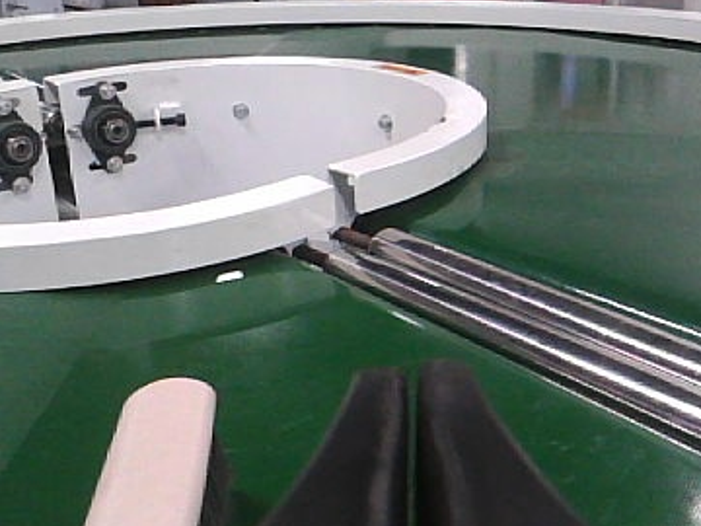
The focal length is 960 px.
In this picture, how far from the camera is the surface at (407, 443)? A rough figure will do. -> Approx. 11 cm
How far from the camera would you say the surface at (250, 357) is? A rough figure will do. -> Approx. 54 cm
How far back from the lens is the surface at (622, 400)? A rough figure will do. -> Approx. 48 cm
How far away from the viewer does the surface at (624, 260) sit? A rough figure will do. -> Approx. 64 cm
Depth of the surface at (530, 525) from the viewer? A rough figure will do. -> Approx. 8 cm
